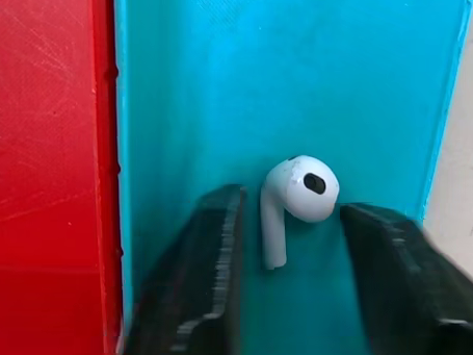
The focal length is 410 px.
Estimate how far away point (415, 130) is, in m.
0.104
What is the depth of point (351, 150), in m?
0.104
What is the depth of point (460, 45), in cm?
10.0
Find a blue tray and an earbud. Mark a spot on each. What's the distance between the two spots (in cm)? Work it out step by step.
Blue tray: at (260, 60), depth: about 9.6 cm
Earbud: at (301, 186), depth: about 9.1 cm
Offset across the image: about 3.1 cm
Depth offset = 9.6 - 9.1 = 0.5 cm
Total distance = sqrt(offset across the image^2 + depth offset^2) = sqrt(3.1^2 + 0.5^2) = 3.1 cm
